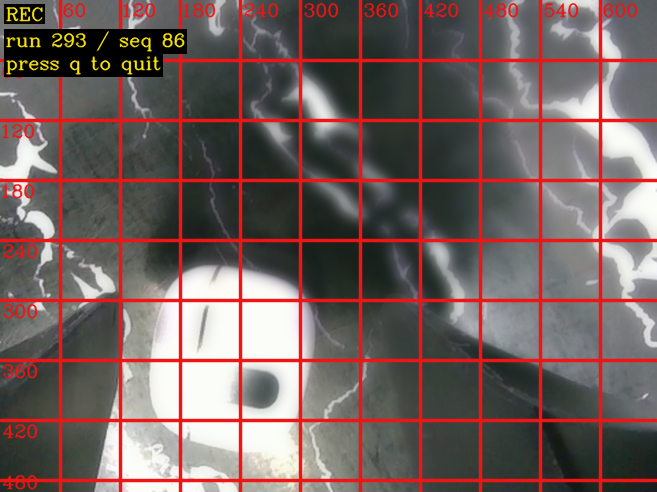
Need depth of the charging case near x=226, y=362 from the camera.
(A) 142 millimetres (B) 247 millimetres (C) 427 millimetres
(A) 142 millimetres
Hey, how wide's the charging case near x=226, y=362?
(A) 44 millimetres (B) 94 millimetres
(A) 44 millimetres
